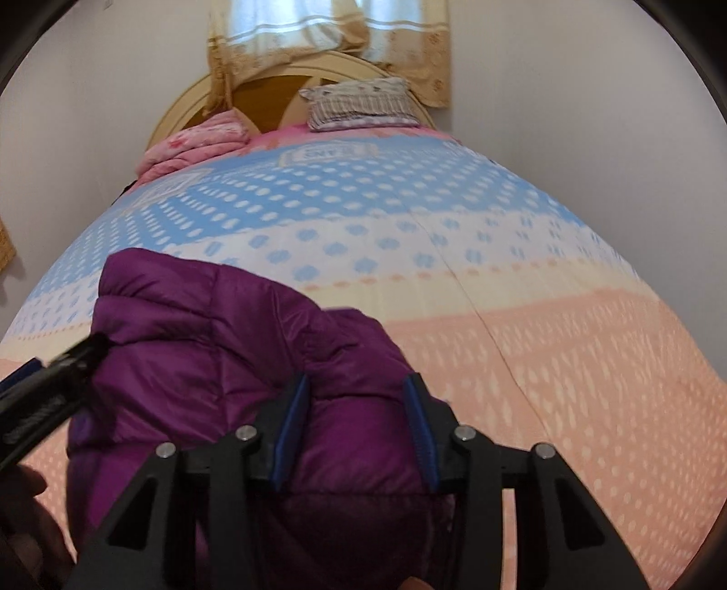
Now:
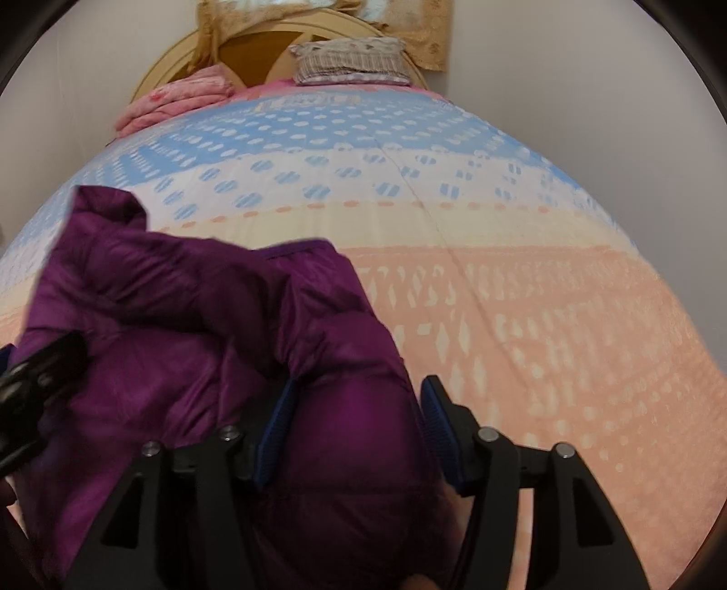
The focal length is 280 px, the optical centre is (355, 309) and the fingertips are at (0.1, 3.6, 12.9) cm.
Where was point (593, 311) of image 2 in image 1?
[592, 351]
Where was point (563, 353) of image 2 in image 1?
[567, 389]
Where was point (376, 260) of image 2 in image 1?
[425, 329]
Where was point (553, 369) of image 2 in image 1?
[559, 402]
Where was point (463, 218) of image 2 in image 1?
[485, 283]
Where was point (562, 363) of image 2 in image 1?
[566, 397]
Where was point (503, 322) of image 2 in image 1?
[522, 371]
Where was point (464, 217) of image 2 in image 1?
[486, 282]
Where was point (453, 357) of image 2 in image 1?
[488, 400]
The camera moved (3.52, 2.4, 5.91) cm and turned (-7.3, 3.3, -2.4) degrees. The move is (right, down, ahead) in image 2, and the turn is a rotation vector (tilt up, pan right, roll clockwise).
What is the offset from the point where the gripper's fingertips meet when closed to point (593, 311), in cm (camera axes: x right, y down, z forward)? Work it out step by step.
Same point in image 1: (592, 351)
Lens distortion: too large to triangulate
Depth by eye ≈ 16.7 cm
Right of the camera ≈ 19.4 cm
Down from the camera ≈ 0.1 cm
From the fingertips = (right, down, depth) - fingertips = (19.4, 0.1, 16.7) - (0.1, 3.6, 12.9) = (19.3, -3.5, 3.8) cm
Between the fingers? no
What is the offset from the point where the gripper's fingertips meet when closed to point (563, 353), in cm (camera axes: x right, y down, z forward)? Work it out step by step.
Same point in image 1: (567, 389)
Lens distortion: too large to triangulate
Depth by eye ≈ 14.5 cm
Right of the camera ≈ 13.7 cm
Down from the camera ≈ 2.9 cm
From the fingertips = (right, down, depth) - fingertips = (13.7, 2.9, 14.5) - (0.1, 3.6, 12.9) = (13.6, -0.7, 1.6) cm
Between the fingers? no
